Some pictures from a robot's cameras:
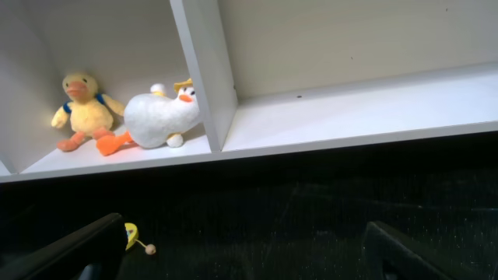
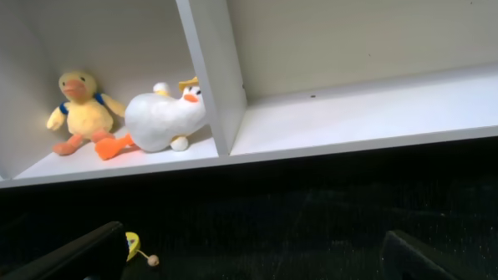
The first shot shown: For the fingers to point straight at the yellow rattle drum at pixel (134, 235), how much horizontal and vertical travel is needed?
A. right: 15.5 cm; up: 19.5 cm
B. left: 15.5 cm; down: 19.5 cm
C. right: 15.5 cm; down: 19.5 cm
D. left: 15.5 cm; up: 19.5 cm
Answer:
B
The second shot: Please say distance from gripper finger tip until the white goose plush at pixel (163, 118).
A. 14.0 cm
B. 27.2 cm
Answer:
B
